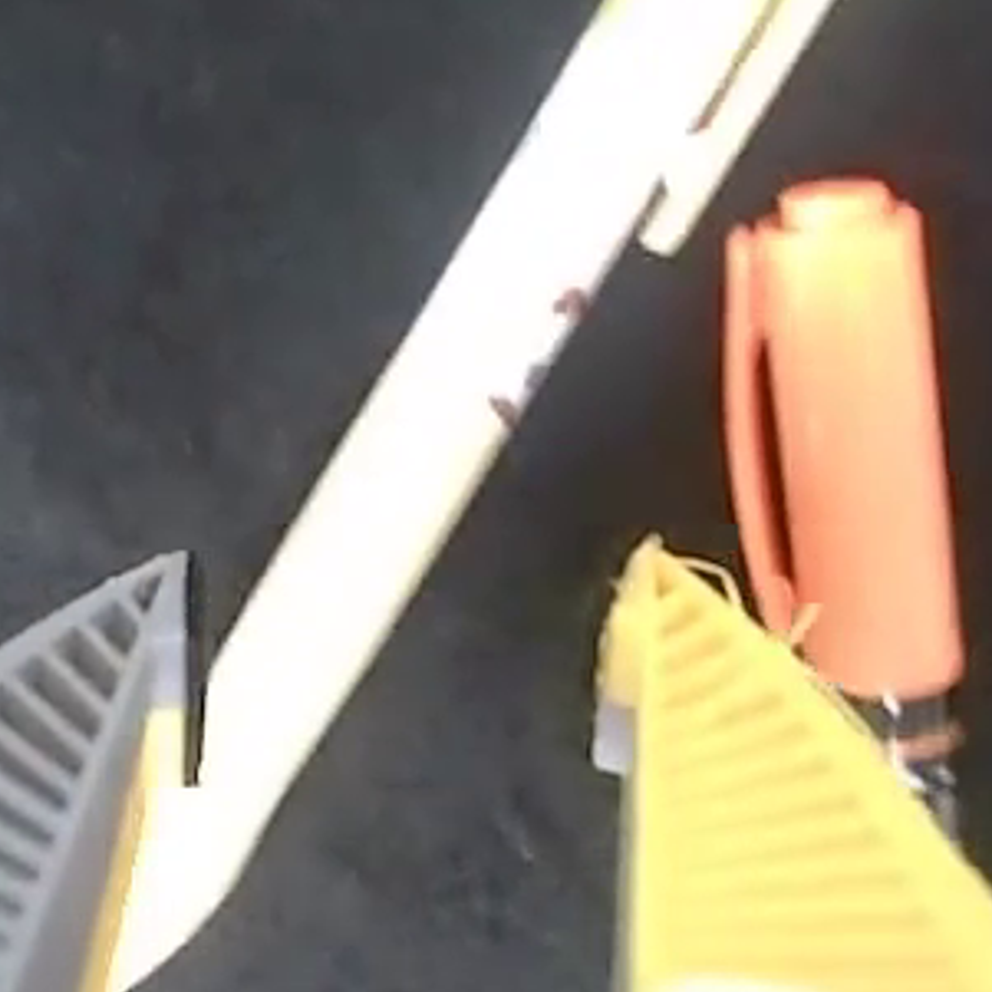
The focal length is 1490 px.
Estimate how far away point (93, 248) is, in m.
0.139
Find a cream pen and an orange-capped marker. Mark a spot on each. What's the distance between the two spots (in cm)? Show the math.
Cream pen: at (581, 215), depth ≈ 13.4 cm
Orange-capped marker: at (845, 430), depth ≈ 13.2 cm
Offset in the image plane ≈ 3.0 cm
Depth offset = 13.4 − 13.2 = 0.2 cm
Total distance = √(offset in the image plane² + depth offset²) = √(3.0² + 0.2²) = 3.0 cm
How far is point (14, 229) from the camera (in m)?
0.139
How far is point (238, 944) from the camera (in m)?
0.158
